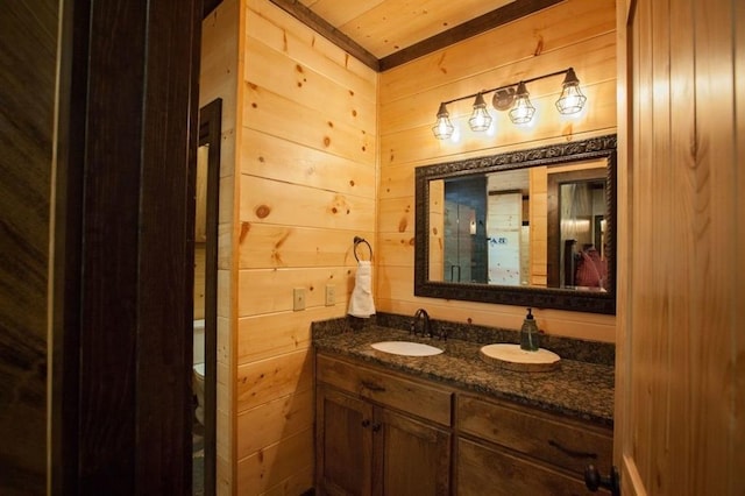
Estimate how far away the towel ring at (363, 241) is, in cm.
209.8
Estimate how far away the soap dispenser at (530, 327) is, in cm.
154.6
